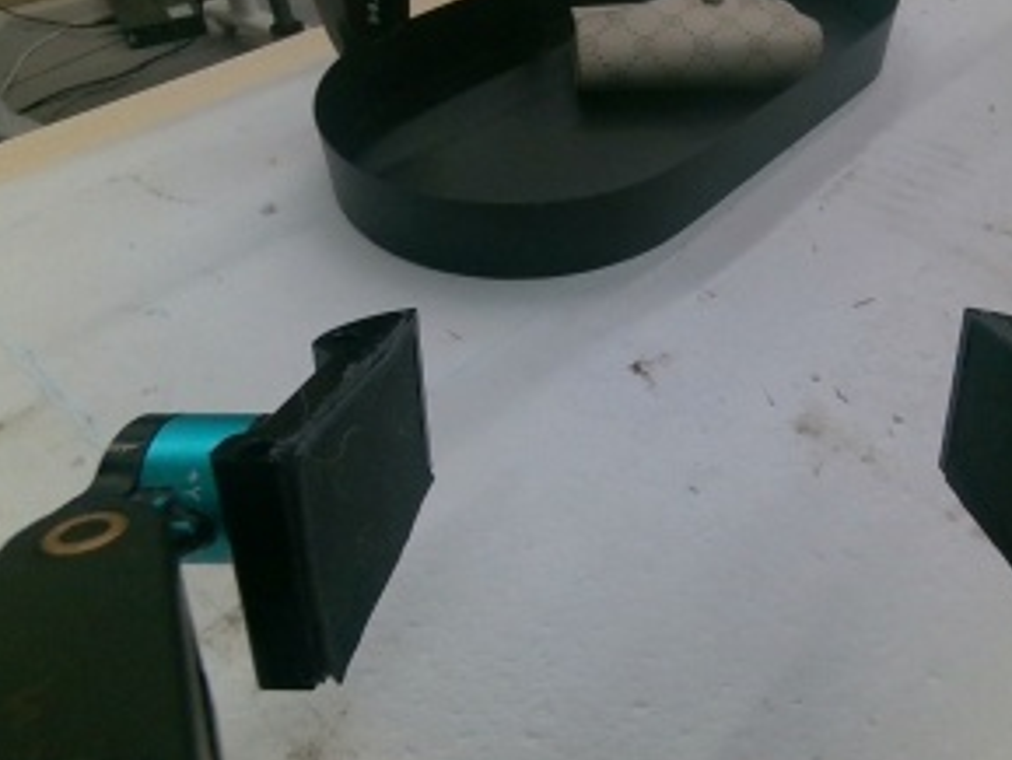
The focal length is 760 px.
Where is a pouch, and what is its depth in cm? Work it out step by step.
Location: (691, 43)
Endpoints: (578, 38), (820, 33)
Size in pixels = sqrt((820 - 578)^2 + (38 - 33)^2) = 242 px
Physical size ≈ 10.5 cm
Depth = focal length * physical size / size in pixels = 760 * 10.5 / 242 = 33.0 cm
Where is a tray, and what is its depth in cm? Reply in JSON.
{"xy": [456, 236], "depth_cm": 24.2}
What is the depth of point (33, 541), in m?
0.06
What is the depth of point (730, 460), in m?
0.20
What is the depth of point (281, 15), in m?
1.12
